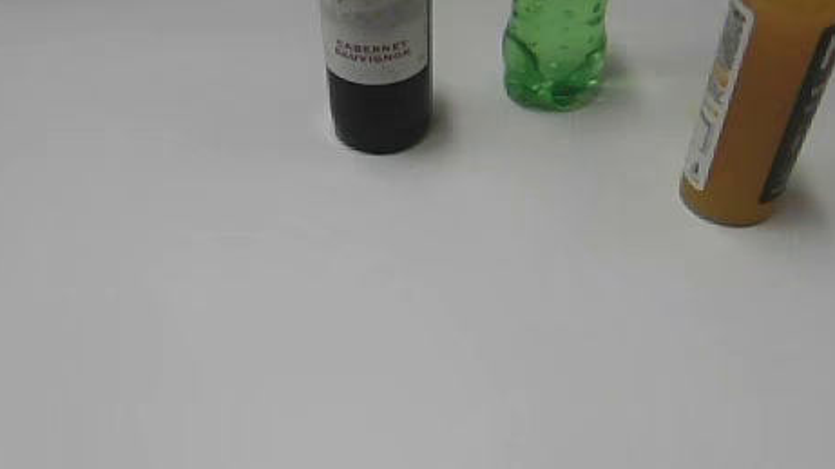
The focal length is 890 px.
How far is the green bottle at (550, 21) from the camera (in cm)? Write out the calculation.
Actual span ~ 5.4 cm
Endpoints: (511, 18), (603, 27)
Span in the image = sqrt((603 - 511)**2 + (27 - 18)**2) = 92 px
Distance = focal length * actual span / span in the image = 890 * 5.4 / 92 = 52.2 cm
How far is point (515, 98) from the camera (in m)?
0.565
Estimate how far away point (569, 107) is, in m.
0.557
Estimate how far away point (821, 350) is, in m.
0.425
